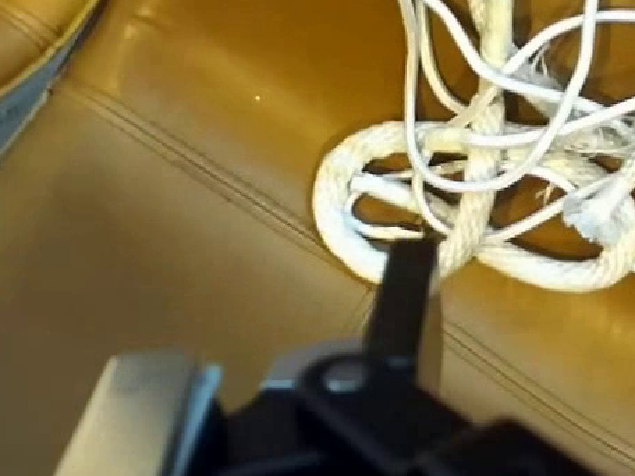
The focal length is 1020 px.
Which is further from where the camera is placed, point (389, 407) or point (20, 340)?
point (20, 340)

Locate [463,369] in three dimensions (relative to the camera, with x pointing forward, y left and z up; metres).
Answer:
(0.621, -0.088, -0.080)

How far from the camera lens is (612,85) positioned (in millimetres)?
527

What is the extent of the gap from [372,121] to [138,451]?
0.478m

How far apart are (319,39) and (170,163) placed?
0.351ft

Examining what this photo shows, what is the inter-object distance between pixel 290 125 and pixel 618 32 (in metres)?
0.192

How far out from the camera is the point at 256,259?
1.956ft

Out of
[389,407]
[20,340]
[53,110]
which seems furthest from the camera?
[53,110]

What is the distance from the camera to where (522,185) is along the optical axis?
569 mm

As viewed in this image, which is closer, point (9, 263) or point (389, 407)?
point (389, 407)

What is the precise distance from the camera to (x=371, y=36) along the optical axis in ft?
1.814

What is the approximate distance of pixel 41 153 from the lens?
567mm

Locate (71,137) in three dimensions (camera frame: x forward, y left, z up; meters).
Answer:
(0.576, 0.125, 0.054)

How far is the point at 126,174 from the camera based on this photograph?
576 mm

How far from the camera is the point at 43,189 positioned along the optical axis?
55.4cm

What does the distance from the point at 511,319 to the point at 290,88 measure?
0.613 feet

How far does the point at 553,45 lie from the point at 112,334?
10.42 inches

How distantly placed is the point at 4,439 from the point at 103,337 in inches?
2.71

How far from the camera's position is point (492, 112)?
1.803ft

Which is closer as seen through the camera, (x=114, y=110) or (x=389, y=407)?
(x=389, y=407)

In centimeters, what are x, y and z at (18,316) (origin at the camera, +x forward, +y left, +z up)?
(51.3, 13.2, -3.5)

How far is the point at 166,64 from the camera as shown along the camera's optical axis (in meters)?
0.589

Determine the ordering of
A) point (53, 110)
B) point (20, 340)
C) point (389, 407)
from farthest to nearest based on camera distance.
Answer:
point (53, 110) → point (20, 340) → point (389, 407)
